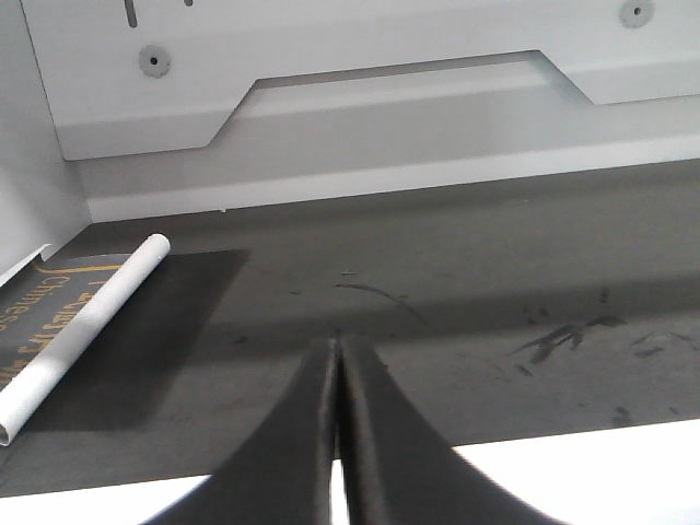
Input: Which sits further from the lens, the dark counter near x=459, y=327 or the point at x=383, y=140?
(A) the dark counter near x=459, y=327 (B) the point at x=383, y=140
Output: B
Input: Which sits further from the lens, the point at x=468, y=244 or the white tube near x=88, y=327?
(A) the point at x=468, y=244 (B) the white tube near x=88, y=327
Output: A
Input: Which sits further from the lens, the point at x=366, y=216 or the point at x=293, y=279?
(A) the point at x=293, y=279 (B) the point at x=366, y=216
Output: B
